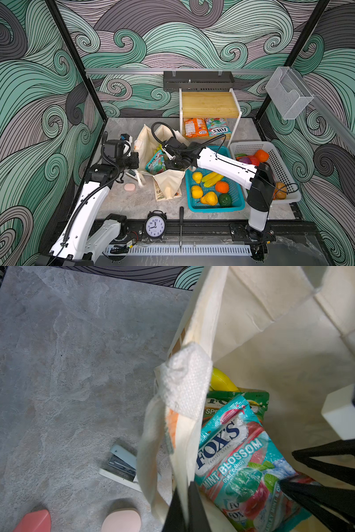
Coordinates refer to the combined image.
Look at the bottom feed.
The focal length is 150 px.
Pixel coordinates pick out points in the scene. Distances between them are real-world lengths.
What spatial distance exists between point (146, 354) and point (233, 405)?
0.269m

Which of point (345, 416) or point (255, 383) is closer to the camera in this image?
point (345, 416)

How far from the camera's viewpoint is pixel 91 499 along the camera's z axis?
0.856ft

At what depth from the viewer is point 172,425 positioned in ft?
0.226

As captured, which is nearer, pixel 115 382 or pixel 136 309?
pixel 115 382

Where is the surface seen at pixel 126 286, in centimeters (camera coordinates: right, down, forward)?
(-14.3, -29.9, 43.5)

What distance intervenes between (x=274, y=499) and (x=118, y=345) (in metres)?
0.395

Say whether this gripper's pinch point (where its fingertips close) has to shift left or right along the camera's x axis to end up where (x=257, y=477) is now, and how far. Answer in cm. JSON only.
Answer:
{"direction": "right", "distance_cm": 8.7}

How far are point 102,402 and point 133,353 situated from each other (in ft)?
0.426

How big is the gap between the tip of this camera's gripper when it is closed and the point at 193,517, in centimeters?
3.0

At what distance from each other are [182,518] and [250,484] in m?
0.133

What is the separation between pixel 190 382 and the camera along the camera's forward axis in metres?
0.072

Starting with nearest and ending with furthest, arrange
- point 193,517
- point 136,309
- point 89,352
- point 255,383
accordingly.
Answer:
point 193,517, point 255,383, point 89,352, point 136,309

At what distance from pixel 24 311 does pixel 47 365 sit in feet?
0.460

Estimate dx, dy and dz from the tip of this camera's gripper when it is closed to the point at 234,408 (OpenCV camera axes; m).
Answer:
(0.065, -0.042, 0.083)

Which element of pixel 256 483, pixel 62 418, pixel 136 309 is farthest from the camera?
pixel 136 309

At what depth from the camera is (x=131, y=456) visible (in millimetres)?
267

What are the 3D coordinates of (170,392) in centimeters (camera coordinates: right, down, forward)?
(-0.3, -0.3, 6.8)

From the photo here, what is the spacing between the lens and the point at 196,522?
0.061 m

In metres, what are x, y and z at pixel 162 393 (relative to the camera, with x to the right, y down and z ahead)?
(-0.007, -0.002, 0.070)

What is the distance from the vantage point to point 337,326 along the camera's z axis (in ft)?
0.404

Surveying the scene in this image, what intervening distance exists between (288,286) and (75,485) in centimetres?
36.4

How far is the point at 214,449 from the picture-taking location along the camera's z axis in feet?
0.573

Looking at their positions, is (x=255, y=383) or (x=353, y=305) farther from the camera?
(x=255, y=383)

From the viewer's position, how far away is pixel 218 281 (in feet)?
0.264

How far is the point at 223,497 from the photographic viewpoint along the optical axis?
166mm

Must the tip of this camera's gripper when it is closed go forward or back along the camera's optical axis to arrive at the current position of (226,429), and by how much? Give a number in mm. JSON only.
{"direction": "forward", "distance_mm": 82}
